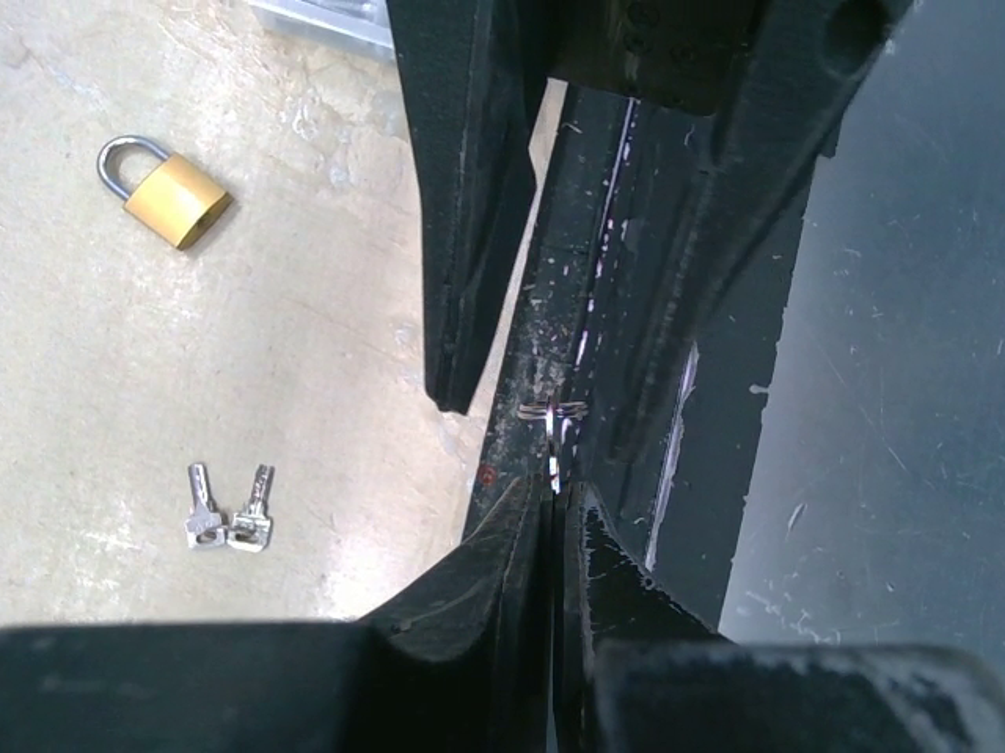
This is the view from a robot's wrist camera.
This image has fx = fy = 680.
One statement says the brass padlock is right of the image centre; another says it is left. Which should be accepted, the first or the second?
the second
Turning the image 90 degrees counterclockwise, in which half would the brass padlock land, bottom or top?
bottom
